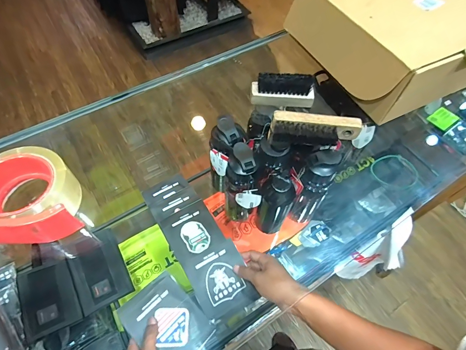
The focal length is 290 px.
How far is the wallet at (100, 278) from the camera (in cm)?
59.2
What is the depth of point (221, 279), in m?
0.555
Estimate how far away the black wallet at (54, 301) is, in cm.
54.9
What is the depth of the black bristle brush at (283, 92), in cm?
45.7
